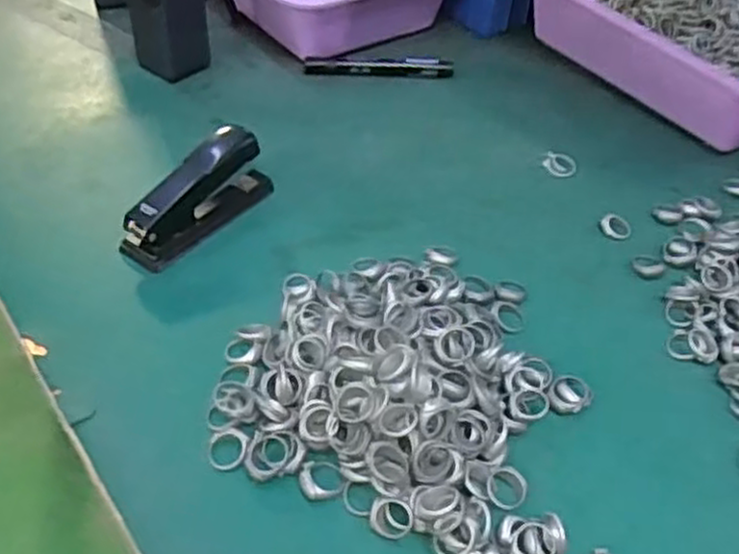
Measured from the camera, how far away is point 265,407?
434mm

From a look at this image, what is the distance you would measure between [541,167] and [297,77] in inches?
9.94

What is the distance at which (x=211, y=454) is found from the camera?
424 mm

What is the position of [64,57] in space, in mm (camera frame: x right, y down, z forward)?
(-303, -218, 753)

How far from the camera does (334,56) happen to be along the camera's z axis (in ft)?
2.45

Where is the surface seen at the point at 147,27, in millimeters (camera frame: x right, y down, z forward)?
(-203, -229, 694)

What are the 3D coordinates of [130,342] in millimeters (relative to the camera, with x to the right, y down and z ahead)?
(-153, 42, 486)

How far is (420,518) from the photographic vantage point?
0.39 m

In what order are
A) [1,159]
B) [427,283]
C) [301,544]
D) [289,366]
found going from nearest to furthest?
[301,544] → [289,366] → [427,283] → [1,159]

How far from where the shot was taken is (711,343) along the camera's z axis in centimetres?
49.5

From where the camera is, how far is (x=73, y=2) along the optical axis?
83.8cm

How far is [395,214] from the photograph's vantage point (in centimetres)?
60.1

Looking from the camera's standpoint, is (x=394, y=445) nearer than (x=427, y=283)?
Yes

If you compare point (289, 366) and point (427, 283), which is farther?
point (427, 283)

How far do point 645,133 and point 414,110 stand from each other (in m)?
0.21

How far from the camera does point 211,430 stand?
0.43m

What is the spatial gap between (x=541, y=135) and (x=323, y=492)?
412mm

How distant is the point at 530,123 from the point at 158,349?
1.329 ft

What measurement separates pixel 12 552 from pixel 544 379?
0.96 metres

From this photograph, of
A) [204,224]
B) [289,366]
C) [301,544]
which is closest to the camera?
[301,544]

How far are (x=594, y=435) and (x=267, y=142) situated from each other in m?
0.36

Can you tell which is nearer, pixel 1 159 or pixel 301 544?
pixel 301 544

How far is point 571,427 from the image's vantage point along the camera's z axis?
1.465 ft
